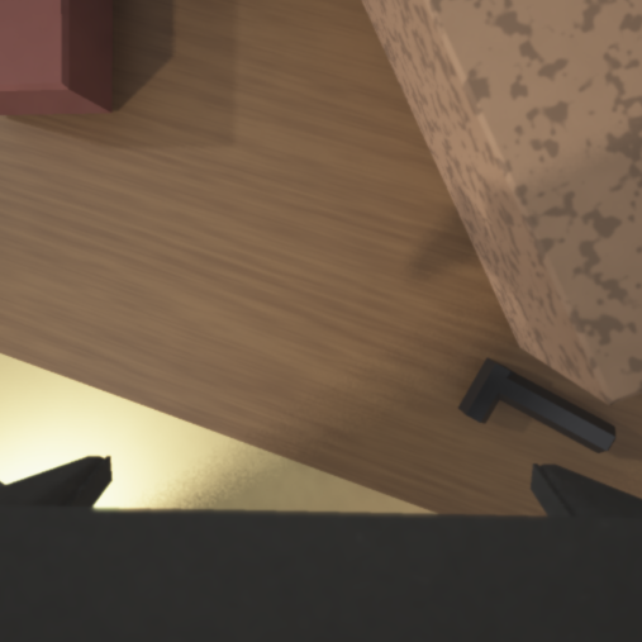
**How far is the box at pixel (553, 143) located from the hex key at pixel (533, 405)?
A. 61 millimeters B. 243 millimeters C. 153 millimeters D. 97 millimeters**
D.

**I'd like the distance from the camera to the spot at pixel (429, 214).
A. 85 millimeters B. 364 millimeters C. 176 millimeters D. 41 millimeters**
C.

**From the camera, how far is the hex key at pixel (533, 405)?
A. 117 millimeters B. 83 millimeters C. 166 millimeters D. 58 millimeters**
C.

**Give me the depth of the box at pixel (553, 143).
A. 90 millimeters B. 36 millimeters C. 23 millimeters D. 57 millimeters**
A.

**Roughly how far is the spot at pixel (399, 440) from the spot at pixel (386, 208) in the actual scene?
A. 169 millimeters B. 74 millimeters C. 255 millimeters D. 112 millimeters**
B.

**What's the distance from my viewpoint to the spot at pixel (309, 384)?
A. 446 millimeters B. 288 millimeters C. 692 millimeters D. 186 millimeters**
D.

